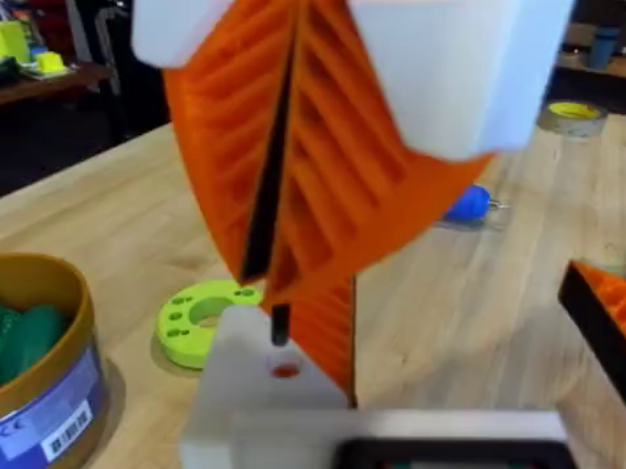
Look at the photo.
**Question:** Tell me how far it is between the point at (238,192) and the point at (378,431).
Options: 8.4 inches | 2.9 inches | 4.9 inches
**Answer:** 2.9 inches

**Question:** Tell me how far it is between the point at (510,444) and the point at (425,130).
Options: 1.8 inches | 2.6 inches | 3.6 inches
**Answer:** 2.6 inches

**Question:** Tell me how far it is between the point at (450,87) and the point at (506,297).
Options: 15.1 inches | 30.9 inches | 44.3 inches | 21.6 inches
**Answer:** 15.1 inches

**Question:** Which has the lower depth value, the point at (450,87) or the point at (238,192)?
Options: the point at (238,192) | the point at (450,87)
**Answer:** the point at (450,87)

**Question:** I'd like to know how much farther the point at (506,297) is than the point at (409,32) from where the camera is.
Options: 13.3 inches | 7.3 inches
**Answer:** 13.3 inches

